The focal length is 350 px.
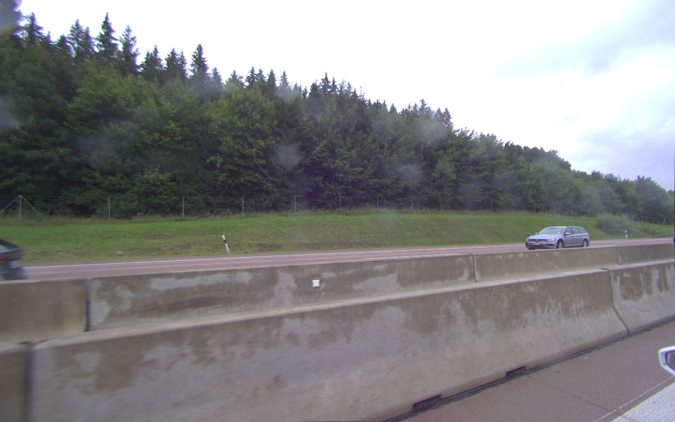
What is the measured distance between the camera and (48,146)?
85.1 feet

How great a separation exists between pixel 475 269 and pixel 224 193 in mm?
30052

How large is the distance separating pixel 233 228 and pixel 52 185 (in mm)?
15149

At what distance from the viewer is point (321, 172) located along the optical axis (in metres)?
38.8

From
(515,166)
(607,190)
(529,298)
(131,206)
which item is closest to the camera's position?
(529,298)

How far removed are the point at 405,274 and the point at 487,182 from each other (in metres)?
47.5

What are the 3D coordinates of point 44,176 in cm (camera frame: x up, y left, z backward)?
(273, 2258, -2646)

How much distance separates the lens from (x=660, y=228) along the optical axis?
207 ft

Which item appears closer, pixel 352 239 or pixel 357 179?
pixel 352 239

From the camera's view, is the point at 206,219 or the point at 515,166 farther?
the point at 515,166

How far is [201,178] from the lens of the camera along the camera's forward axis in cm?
3247

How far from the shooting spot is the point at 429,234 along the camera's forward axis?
113 ft

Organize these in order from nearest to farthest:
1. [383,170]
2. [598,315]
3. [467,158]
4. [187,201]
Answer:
[598,315], [187,201], [383,170], [467,158]

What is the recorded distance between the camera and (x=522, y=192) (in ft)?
183

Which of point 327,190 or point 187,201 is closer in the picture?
point 187,201

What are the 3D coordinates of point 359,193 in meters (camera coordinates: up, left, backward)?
(2.25, -2.31, -40.78)

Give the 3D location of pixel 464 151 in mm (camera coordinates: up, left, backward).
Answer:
(8384, -17442, -48306)

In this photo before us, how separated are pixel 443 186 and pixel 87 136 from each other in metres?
37.2

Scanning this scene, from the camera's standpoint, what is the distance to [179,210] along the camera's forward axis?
1227 inches

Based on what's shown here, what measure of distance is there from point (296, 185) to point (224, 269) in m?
33.1

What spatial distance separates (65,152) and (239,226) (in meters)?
14.3

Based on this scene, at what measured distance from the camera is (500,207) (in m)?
52.5

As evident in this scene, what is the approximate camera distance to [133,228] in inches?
924
